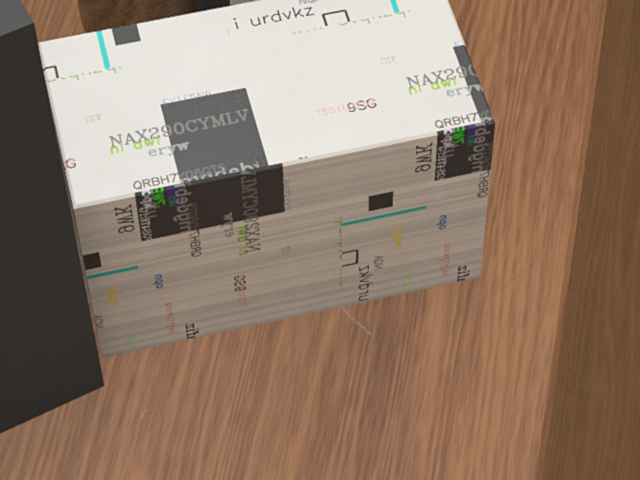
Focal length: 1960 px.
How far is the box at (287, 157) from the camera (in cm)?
56.7
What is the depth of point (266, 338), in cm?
62.4
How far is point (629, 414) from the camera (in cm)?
150.7
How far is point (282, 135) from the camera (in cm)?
56.8
